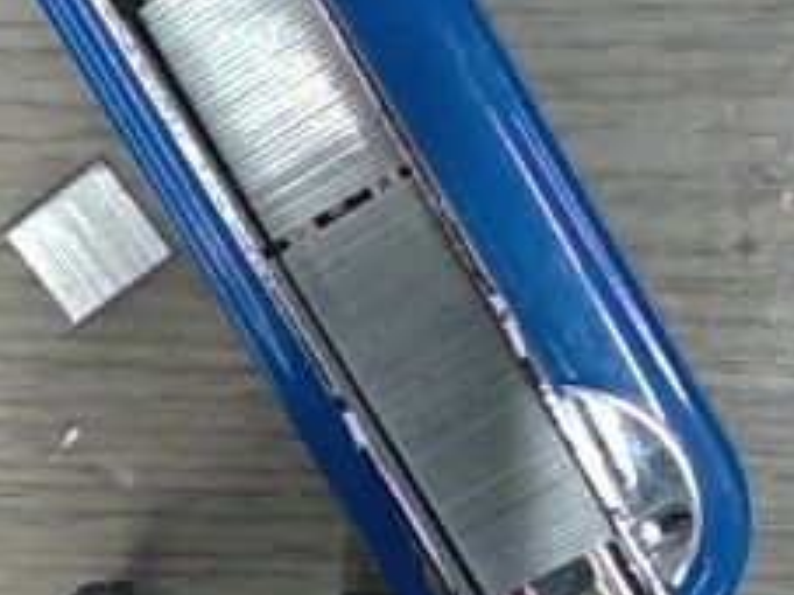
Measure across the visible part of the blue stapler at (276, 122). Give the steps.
Actual size ≈ 3.2 cm
Edges: (158, 193), (477, 5)
Size in pixels = √((477 - 158)² + (193 - 5)²) = 370 px
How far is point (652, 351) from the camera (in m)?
0.122
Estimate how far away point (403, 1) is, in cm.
11.7
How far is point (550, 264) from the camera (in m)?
0.120
